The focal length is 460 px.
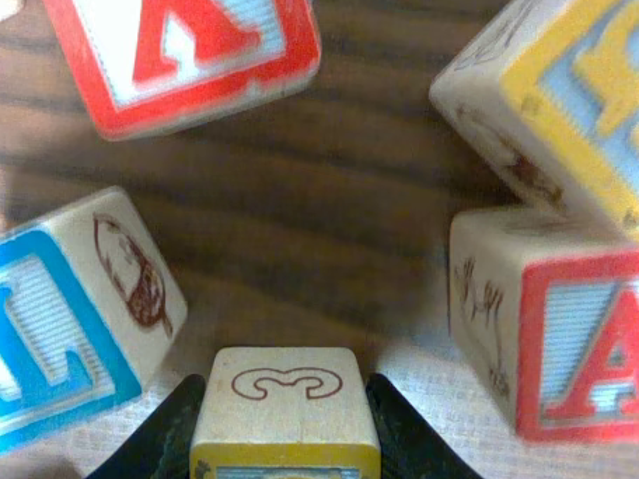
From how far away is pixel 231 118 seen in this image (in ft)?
0.279

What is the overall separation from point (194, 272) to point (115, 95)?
0.046m

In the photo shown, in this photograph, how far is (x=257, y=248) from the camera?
9.2 cm

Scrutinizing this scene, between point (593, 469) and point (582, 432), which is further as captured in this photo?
point (593, 469)

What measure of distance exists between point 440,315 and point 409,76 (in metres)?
0.048

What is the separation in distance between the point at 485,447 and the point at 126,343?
8.5 centimetres

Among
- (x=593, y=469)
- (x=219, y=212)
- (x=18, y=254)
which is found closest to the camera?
(x=18, y=254)

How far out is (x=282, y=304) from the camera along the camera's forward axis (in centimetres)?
9.5

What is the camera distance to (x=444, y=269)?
0.095 m

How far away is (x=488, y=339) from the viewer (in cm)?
7.7

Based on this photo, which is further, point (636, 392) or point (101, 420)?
point (101, 420)

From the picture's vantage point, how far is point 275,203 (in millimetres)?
90

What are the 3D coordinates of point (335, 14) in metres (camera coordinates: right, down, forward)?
(0.003, -0.040, 0.082)

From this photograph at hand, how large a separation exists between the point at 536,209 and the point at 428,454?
47 millimetres

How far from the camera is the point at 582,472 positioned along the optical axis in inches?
4.35

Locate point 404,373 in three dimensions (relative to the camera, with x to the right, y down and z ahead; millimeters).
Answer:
(18, 29, 101)

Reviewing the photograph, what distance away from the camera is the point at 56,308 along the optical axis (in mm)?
61

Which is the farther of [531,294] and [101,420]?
[101,420]

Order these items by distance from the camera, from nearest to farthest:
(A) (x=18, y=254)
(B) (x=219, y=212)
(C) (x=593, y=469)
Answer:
(A) (x=18, y=254) → (B) (x=219, y=212) → (C) (x=593, y=469)

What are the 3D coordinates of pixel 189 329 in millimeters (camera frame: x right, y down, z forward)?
(-28, 19, 96)

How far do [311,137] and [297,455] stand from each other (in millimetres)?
56

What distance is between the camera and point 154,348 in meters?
0.073

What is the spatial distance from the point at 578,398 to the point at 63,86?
0.101 metres
